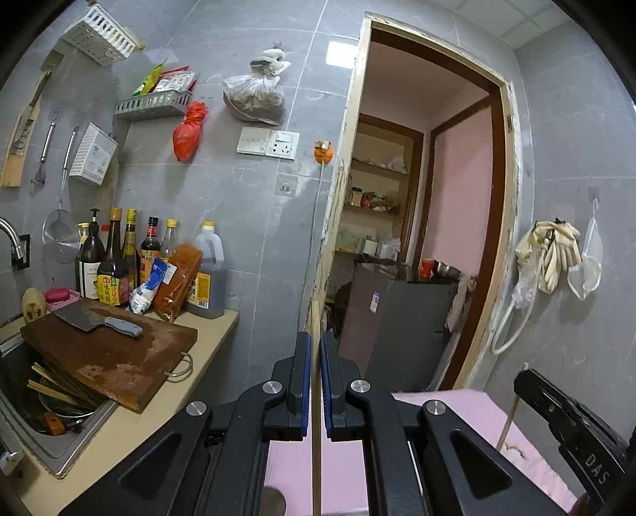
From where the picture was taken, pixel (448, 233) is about 1443mm away.
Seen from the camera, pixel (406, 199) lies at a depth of 1899mm.
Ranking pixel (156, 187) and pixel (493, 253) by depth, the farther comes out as pixel (493, 253).
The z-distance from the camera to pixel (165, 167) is 603mm.
